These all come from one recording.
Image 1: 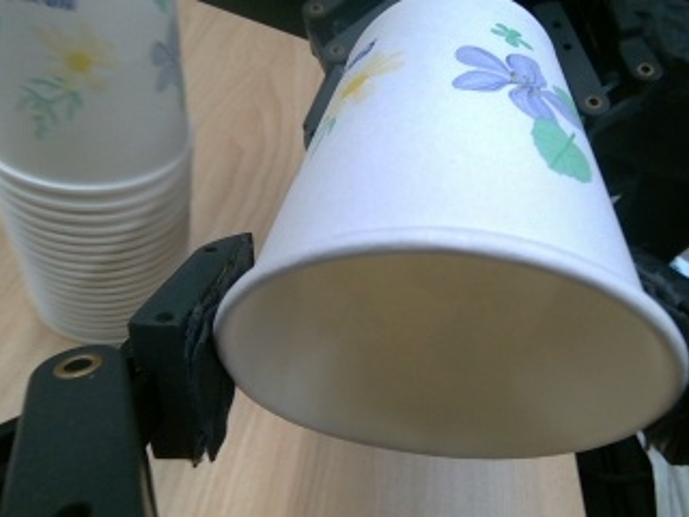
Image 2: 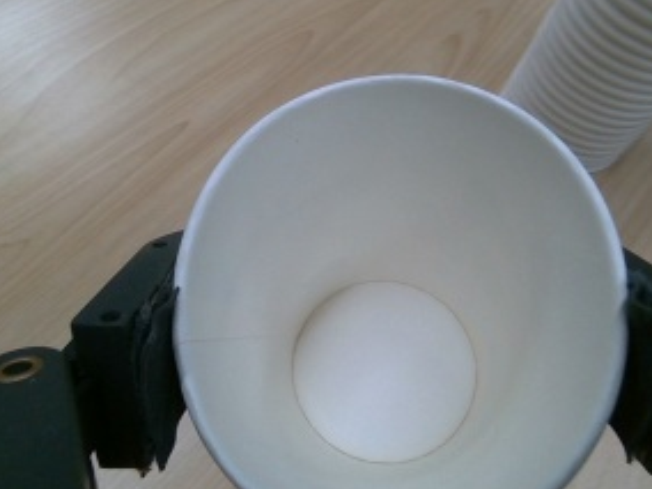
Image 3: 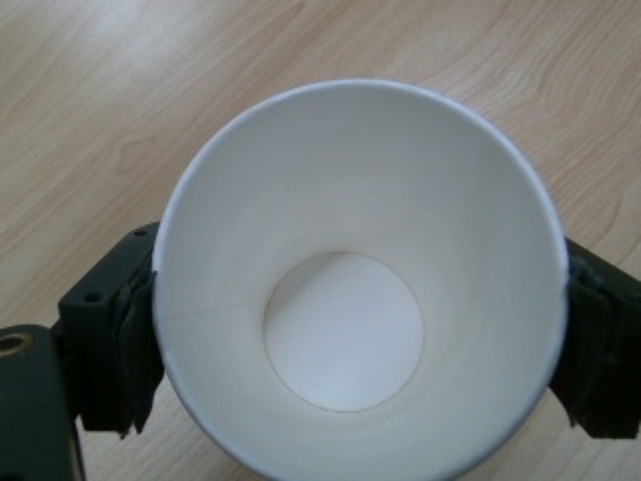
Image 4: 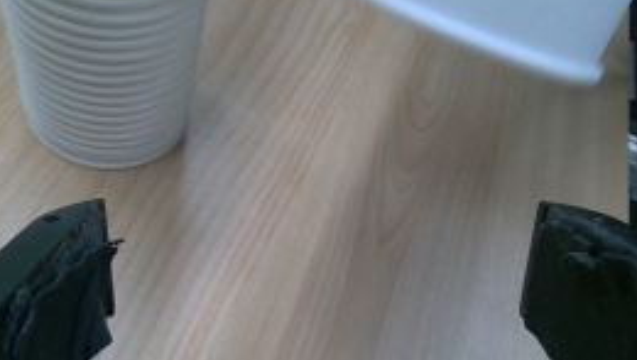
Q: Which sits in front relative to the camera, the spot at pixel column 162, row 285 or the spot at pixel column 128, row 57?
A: spot at pixel column 128, row 57
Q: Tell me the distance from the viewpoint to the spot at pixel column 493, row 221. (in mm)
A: 276
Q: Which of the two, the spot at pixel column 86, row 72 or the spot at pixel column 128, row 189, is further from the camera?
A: spot at pixel column 128, row 189
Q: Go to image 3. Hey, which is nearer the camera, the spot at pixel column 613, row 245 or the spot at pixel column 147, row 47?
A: spot at pixel column 613, row 245
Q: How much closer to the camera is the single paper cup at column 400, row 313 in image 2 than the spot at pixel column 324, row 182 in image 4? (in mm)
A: 133
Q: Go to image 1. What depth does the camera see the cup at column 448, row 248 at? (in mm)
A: 47
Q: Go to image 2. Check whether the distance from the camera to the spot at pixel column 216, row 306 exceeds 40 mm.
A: Yep
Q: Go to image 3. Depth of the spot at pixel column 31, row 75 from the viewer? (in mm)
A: 192
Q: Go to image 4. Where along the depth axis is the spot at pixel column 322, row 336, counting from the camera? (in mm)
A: 213
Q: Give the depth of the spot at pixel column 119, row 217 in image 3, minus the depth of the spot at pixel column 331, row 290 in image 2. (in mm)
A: 42
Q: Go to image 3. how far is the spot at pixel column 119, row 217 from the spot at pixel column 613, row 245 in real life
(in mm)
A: 183
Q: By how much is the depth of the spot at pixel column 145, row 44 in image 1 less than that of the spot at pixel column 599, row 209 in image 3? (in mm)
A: 21
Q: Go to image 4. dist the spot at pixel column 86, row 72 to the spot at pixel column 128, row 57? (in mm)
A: 16
